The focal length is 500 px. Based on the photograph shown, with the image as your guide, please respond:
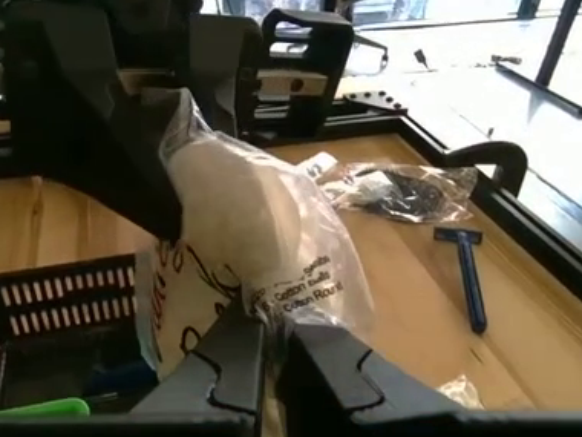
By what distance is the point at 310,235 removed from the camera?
0.090m

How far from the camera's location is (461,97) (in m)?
2.991

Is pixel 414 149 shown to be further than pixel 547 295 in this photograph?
Yes

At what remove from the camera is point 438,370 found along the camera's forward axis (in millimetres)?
336

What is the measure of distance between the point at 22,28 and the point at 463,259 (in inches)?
14.24

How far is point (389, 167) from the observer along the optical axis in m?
0.514

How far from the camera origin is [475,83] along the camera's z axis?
10.408 ft

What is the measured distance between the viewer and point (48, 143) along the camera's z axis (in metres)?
0.148

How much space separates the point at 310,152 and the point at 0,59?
430 mm

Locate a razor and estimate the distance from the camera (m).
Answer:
(467, 273), 0.400 m

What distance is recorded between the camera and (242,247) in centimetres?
8.7

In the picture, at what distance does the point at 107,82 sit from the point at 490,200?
1.379 ft

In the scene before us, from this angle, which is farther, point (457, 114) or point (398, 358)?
point (457, 114)

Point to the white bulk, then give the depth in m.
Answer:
[245, 221], 0.088 m

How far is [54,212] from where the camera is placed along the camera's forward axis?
0.443 metres

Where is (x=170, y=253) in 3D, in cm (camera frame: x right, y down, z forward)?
(-2.7, 0.8, 10.6)

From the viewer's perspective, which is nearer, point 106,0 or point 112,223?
point 106,0

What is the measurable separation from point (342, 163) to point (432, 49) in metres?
3.263

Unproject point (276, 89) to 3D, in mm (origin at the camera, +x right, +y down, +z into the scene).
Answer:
(-7, -53, 205)
